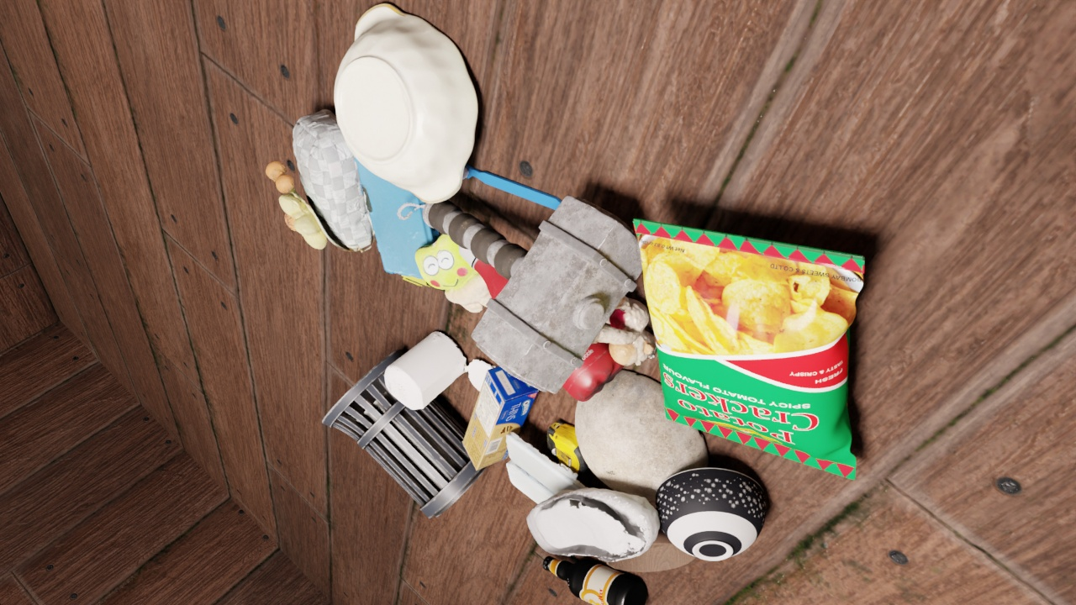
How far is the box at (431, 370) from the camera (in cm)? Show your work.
Edges: (383, 381), (491, 366)
True span across the line of sight ≈ 15.6 cm
Apparent span = √((491 − 383)² + (381 − 366)²) = 109 px
Focal length ≈ 770 px
Distance = focal length × true span ÷ apparent span = 770 × 15.6 ÷ 109 = 110.2 cm
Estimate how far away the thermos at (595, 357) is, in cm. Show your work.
Edges: (466, 249), (583, 401)
True span across the line of sight ≈ 22.0 cm
Apparent span = √((583 − 466)² + (401 − 249)²) = 192 px
Distance = focal length × true span ÷ apparent span = 770 × 22.0 ÷ 192 = 88.2 cm
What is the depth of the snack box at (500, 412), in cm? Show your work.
Edges: (516, 378), (474, 468)
True span across the line of sight ≈ 13.9 cm
Apparent span = √((516 − 474)² + (468 − 378)²) = 99 px
Distance = focal length × true span ÷ apparent span = 770 × 13.9 ÷ 99 = 108.1 cm
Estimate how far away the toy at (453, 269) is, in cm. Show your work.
Edges: (415, 255), (491, 296)
True span across the line of sight ≈ 10.8 cm
Apparent span = √((491 − 415)² + (296 − 255)²) = 86 px
Distance = focal length × true span ÷ apparent span = 770 × 10.8 ÷ 86 = 96.7 cm
